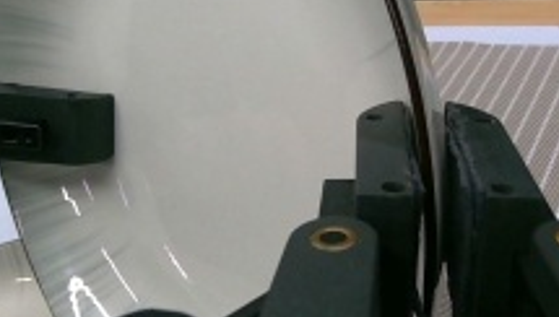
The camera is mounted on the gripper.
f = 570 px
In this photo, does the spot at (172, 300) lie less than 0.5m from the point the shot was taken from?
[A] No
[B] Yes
[B] Yes
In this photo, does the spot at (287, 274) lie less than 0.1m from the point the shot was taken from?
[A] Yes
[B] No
[A] Yes
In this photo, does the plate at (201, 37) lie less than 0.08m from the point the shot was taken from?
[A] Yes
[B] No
[B] No
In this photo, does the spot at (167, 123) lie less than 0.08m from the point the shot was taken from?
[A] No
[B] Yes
[A] No
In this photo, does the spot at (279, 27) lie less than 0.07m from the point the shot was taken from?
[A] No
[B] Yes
[A] No
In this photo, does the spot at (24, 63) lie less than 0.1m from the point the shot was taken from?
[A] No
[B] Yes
[A] No
